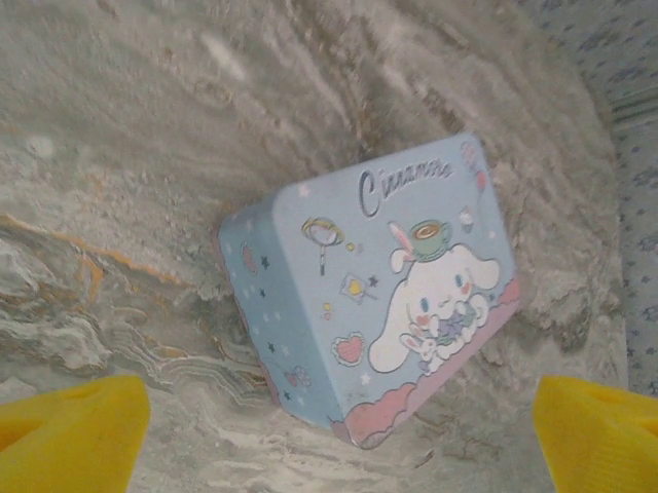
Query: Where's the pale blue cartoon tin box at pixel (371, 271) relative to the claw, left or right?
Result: right
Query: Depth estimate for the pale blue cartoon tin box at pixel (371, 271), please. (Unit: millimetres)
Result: 202 mm
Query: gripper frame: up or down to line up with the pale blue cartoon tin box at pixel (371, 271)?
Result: down
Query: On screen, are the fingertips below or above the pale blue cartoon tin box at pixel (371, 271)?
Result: below
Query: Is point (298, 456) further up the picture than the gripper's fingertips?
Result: no
